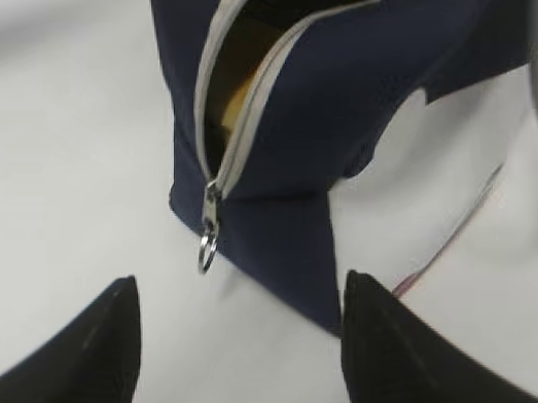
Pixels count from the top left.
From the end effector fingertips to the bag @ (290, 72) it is 8.5 cm.
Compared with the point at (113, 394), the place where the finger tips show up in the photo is higher.
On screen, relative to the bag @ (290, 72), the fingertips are lower.
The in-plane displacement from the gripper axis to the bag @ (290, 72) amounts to 1.8 cm right and 4.4 cm up.
